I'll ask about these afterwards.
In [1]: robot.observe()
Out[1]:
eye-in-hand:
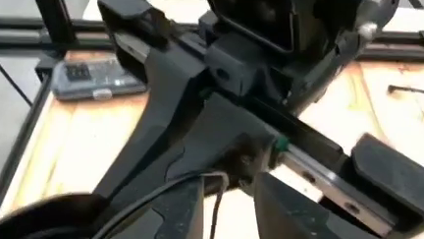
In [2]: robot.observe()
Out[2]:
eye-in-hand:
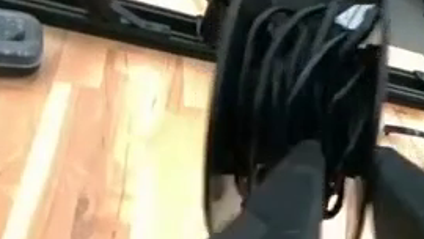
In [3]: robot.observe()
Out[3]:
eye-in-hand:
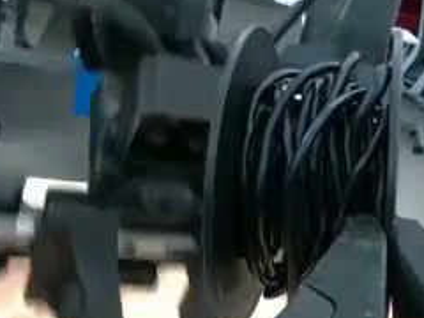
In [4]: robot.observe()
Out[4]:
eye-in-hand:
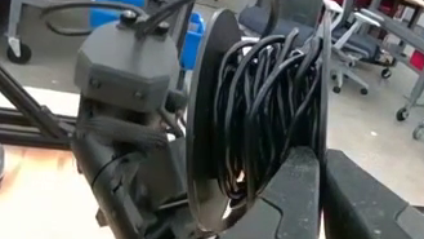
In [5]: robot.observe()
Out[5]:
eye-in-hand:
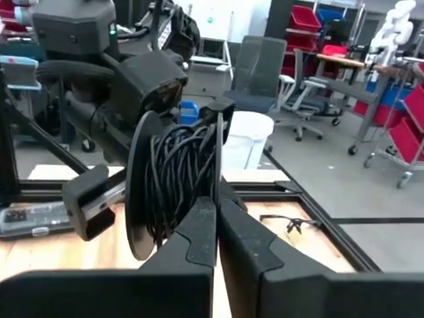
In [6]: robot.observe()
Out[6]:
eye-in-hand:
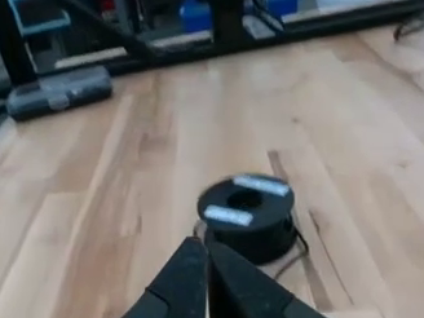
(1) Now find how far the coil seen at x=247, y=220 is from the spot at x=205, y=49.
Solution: 18.5 inches.
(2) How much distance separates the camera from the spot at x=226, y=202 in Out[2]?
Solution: 4.6 inches.
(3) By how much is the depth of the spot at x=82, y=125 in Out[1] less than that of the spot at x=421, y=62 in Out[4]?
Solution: 117.9 inches.
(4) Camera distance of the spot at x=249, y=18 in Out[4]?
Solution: 111.5 inches.
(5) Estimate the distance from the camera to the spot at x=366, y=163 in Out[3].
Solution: 4.4 inches.
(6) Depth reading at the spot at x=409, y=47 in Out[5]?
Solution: 119.4 inches.
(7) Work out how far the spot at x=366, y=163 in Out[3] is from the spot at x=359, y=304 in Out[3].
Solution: 1.9 inches.
